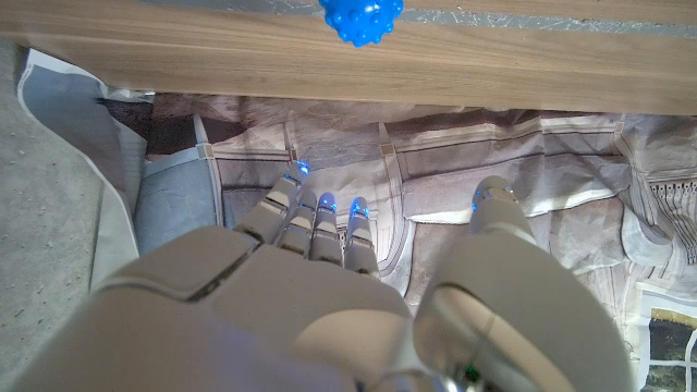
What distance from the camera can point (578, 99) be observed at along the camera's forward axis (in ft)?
1.53

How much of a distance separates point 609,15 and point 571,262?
0.51 metres

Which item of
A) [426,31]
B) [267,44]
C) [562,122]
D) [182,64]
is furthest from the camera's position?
[562,122]

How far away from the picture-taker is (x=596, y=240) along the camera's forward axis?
57.0cm

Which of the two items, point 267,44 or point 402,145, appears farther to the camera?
point 402,145

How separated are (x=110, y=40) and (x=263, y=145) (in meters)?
0.23

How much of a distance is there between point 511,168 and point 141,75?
709mm

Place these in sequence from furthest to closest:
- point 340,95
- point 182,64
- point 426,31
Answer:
point 340,95
point 182,64
point 426,31

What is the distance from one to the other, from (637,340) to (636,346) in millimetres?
15

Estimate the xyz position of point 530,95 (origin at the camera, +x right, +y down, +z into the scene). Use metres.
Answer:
(0.329, -0.186, 0.449)

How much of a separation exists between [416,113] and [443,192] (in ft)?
0.52

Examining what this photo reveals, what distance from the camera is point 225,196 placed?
0.50 m

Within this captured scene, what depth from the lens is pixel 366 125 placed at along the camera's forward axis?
0.48 m

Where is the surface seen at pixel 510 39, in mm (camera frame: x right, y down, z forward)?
(183, -177, 283)

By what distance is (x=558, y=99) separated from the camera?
469mm

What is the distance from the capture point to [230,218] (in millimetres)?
505

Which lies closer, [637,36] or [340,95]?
[637,36]

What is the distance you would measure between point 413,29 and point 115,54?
393mm

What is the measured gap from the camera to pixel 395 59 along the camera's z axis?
0.33m

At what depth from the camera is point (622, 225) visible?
56.0 centimetres

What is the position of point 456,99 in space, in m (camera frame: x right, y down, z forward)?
(0.204, -0.189, 0.476)

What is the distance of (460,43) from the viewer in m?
0.29

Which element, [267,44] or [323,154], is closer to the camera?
[267,44]
